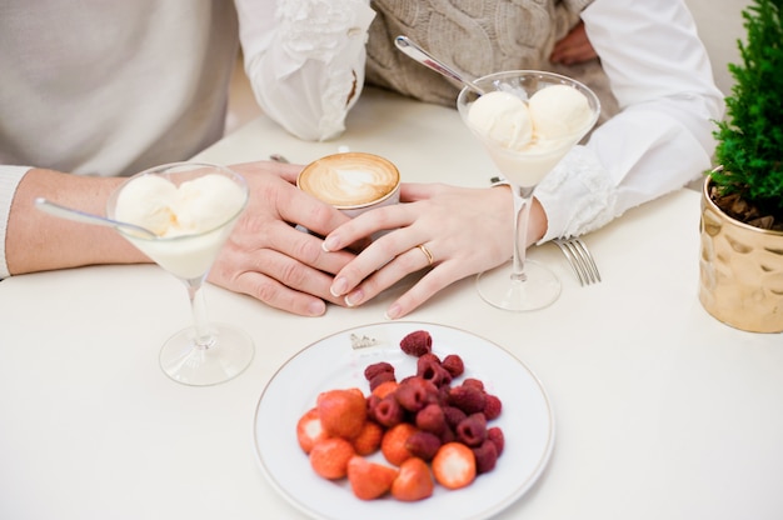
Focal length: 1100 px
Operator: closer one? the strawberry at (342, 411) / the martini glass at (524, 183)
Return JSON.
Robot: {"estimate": "strawberry"}
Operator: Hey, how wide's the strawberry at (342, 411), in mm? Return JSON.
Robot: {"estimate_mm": 35}
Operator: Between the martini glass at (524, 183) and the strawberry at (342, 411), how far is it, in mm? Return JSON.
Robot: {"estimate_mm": 245}
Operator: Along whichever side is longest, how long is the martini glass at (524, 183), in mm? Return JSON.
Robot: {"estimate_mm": 195}
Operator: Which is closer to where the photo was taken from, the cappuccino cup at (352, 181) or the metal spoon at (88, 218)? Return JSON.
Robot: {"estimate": "metal spoon"}
